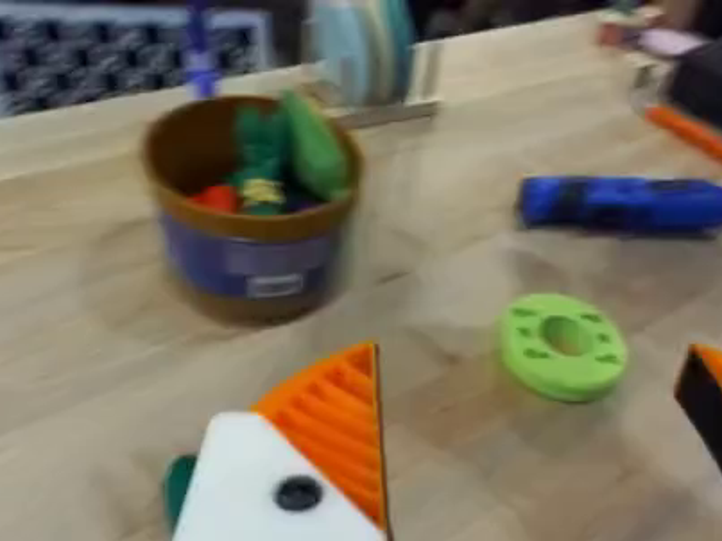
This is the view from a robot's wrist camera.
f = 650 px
How far is the lime-green disc near column 559, row 339 from me, looking through this camera in millimeters? No need to be exact. 470
How wide must the gripper open to fit around the lime-green disc near column 559, row 339 in millimeters? No need to be exact. 90
